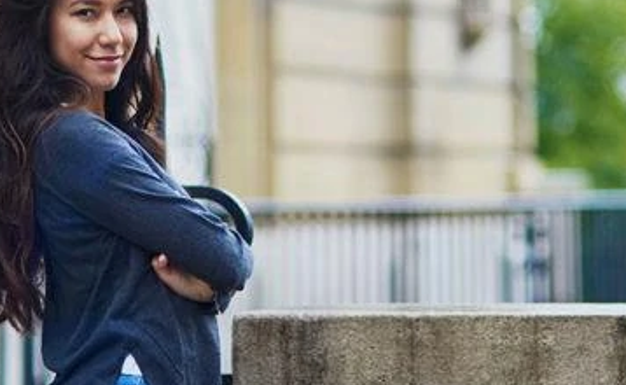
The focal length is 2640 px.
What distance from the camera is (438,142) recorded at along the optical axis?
60.4ft

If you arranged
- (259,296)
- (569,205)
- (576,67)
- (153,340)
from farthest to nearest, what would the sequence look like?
(576,67)
(569,205)
(259,296)
(153,340)

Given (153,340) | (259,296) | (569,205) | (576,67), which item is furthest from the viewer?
(576,67)

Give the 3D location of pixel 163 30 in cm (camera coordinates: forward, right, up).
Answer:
(1493, -84, 91)

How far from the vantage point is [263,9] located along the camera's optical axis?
16.5 metres

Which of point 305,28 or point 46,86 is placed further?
point 305,28

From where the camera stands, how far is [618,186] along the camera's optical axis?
4578 centimetres

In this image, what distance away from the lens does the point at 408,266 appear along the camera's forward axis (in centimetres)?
1581

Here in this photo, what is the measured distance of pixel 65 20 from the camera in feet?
18.3

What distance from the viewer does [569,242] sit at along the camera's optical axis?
17452mm

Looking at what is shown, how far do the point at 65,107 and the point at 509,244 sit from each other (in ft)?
38.0

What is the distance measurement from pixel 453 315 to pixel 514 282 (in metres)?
11.0

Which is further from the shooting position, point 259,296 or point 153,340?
point 259,296

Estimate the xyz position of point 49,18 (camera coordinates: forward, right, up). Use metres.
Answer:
(5.58, -0.56, 0.37)

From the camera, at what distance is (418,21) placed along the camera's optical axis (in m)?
18.1

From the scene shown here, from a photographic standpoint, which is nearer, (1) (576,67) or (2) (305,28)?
(2) (305,28)

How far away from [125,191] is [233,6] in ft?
36.5

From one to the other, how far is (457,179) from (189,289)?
13.5 metres

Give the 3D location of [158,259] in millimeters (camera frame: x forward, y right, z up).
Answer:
(5294, -310, -135)

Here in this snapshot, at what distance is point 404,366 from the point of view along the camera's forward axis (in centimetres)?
599

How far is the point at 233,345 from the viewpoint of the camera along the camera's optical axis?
6075mm

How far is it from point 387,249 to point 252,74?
5.08ft

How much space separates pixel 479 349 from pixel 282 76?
10805mm
